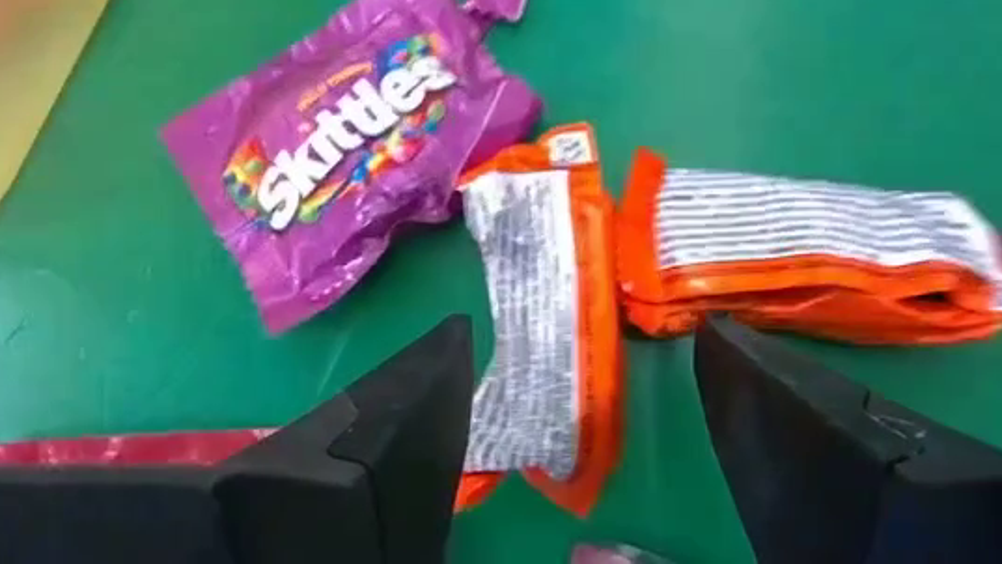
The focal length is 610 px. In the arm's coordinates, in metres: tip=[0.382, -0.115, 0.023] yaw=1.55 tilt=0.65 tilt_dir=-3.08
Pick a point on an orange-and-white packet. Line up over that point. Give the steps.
Orange-and-white packet: at (536, 340)
Going straight down, the gripper lands at: (585, 345)
Offset right in the picture ~ -0.009 m
Offset up in the picture ~ 0.001 m
Picture right, in the arm's axes = (cos(yaw), sin(yaw)) = (cos(1.55), sin(1.55)) = (0.021, 1.000)
Picture up, in the arm's axes = (-sin(yaw), cos(yaw)) = (-1.000, 0.021)
Move = offset right * picture right + offset up * picture up = -0.009 * (0.021, 1.000) + 0.001 * (-1.000, 0.021) = (-0.001, -0.009) m
Goal = tip + move = (0.382, -0.115) + (-0.001, -0.009) = (0.381, -0.124) m
Distance to move = sqrt((-0.001)**2 + (-0.009)**2) = 0.009 m
Lined up to begin with (within 0.02 m)? 0.009 < 0.02, so yes
